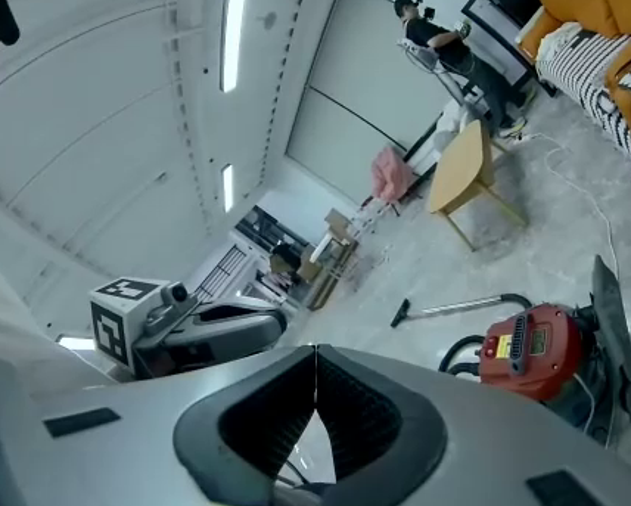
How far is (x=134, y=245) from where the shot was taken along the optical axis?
2521 millimetres

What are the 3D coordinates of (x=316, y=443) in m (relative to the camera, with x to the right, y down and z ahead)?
(0.010, 1.604, 1.574)

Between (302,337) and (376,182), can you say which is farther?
(302,337)

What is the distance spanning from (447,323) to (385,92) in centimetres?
318.5

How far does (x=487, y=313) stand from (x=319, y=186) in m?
4.29

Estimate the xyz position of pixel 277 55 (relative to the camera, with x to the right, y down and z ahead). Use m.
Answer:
(-0.545, -2.869, 2.541)

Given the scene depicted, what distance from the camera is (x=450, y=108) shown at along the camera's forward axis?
7.067 feet

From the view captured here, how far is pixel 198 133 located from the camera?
216.3 cm

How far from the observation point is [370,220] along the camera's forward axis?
4.40 meters

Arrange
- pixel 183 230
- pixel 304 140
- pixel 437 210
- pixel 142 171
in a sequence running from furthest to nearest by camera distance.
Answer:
pixel 304 140 → pixel 183 230 → pixel 142 171 → pixel 437 210

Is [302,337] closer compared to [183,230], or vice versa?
[183,230]

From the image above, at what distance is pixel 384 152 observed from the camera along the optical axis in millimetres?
3384

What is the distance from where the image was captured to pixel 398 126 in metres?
3.06

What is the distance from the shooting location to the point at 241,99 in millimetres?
2611

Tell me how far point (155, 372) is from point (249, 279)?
6357mm

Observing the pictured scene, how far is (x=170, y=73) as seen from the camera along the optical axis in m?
1.45

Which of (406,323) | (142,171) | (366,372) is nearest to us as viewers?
(366,372)

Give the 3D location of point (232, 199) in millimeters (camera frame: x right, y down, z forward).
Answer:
(-1508, -952, 3815)

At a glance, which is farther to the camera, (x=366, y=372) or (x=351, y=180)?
(x=351, y=180)

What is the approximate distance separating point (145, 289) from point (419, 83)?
3.60 m

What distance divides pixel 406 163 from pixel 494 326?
11.182ft

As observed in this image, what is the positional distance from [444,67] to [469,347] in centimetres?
230.4

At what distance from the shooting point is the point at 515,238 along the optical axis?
3.466 feet
